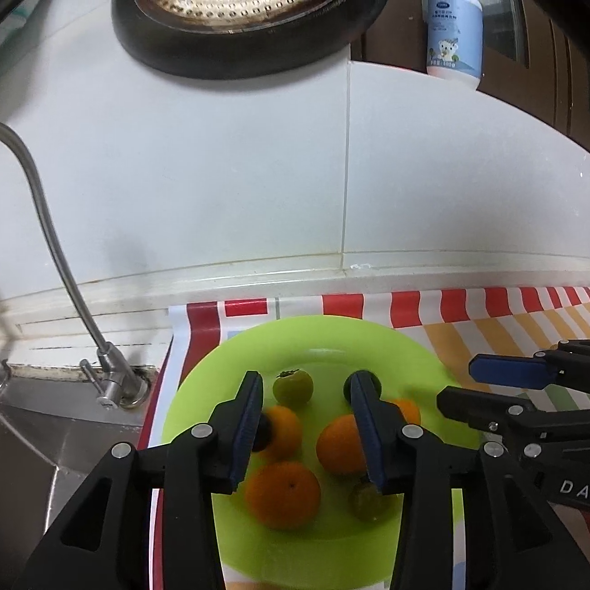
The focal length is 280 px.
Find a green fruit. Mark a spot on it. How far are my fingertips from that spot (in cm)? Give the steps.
Where the fingertips would meet: pixel (306, 380), depth ≈ 13.1 cm
Green fruit: pixel (292, 386), depth ≈ 18.7 cm
Forward = object depth - fingertip depth = 18.7 - 13.1 = 5.6 cm
Right of the fingertips ≈ -0.9 cm
Down from the fingertips ≈ 1.9 cm
Distance = √(forward² + right² + down²) = √(5.6² + (-0.9)² + 1.9²) = 6.0 cm
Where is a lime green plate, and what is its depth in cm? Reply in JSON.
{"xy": [323, 336], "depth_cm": 24.0}
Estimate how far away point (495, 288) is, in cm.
29.6
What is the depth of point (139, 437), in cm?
17.4
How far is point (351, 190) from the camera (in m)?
0.23
